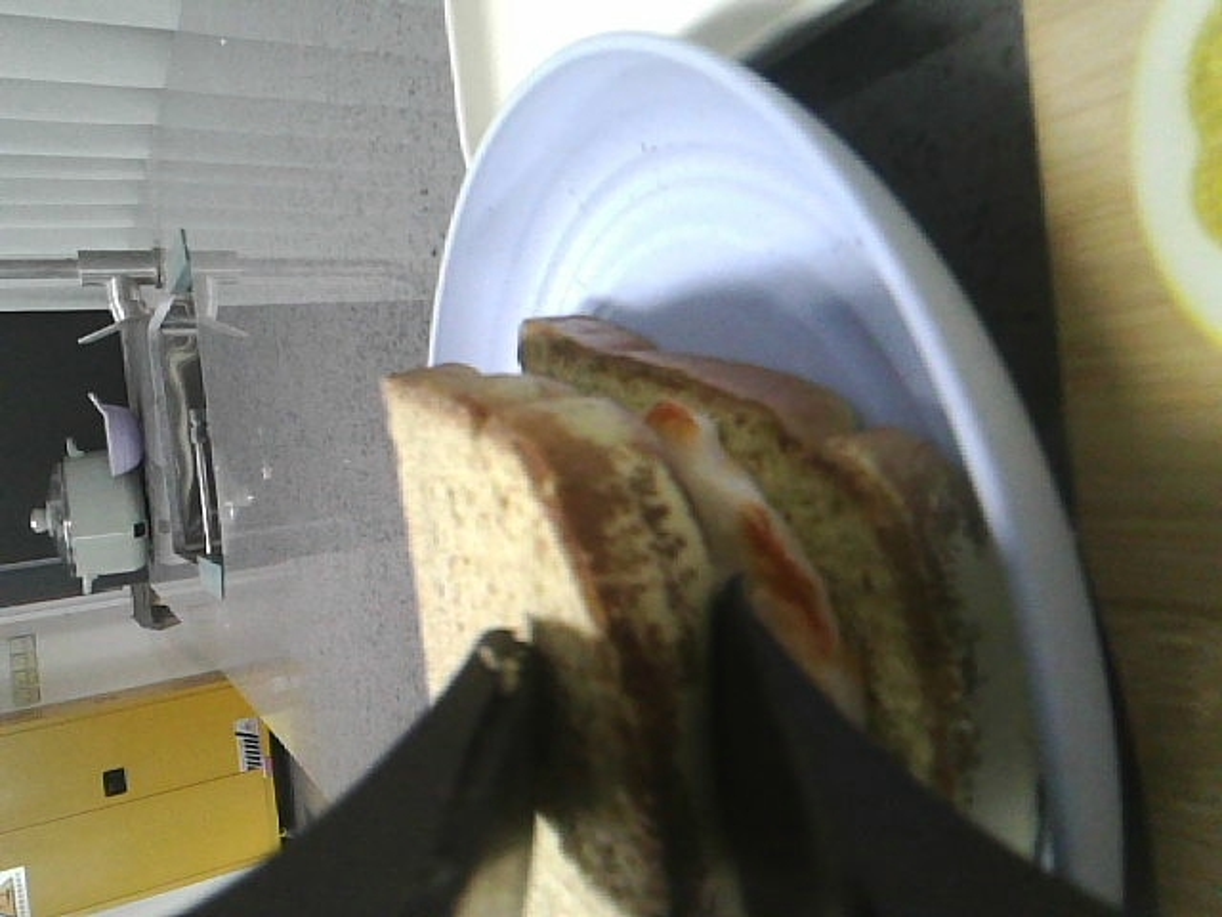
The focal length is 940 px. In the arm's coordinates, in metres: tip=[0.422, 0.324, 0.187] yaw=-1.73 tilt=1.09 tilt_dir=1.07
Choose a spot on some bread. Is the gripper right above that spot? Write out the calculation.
Bread: at (871, 501)
Going straight down, the gripper lands at: (917, 636)
Offset right in the picture ≈ 0.009 m (measured parallel to the ground, though from here the point appears left of the landing spot)
Offset up in the picture ≈ 0.022 m
Picture right, in the arm's axes = (cos(yaw), sin(yaw)) = (cos(-1.73), sin(-1.73)) = (-0.159, -0.987)
Picture up, in the arm's axes = (-sin(yaw), cos(yaw)) = (0.987, -0.159)
Move = offset right × picture right + offset up × picture up = 0.009 × (-0.159, -0.987) + 0.022 × (0.987, -0.159) = (0.020, -0.012) m
Goal = tip + move = (0.422, 0.324) + (0.020, -0.012) = (0.442, 0.312) m
Length of the move = √(0.020² + (-0.012)²) = 0.023 m
Lined up (within 0.02 m)? 0.023 ≥ 0.02, so no
